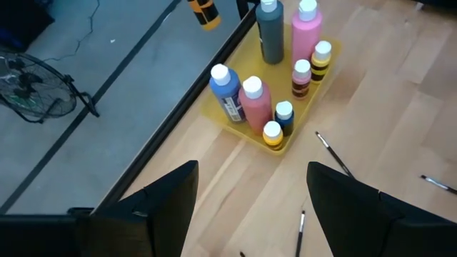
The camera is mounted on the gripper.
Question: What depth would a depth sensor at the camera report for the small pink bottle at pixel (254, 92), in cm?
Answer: about 33.6 cm

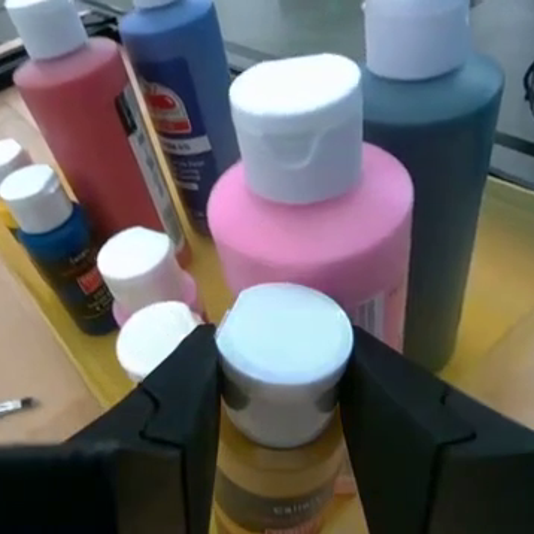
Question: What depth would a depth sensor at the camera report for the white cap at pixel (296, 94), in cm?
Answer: about 9.3 cm

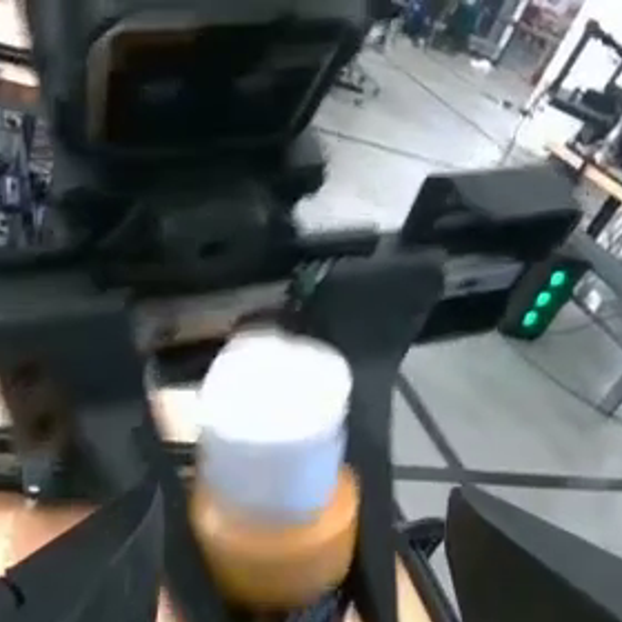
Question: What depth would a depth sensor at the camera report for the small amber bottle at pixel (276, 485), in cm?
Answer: about 12.1 cm

